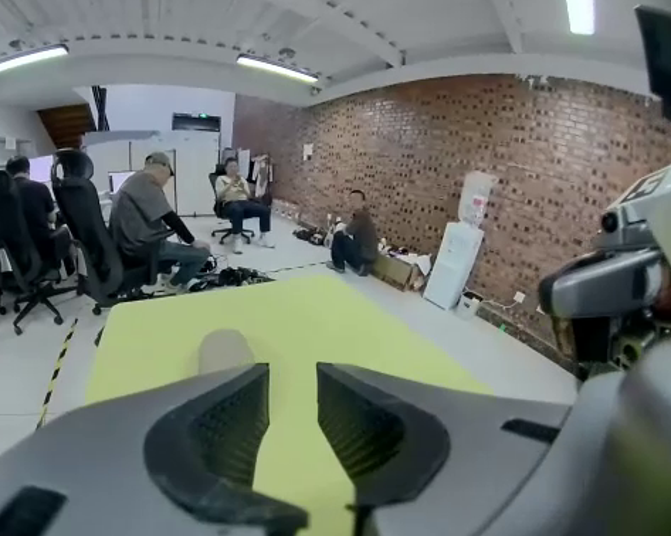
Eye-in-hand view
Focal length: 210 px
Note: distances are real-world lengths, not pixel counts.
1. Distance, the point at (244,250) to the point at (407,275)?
It's about 1.99 m.
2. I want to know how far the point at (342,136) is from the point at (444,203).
Close to 2.01 m.
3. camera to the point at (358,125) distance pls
I'd say 2.96 m.
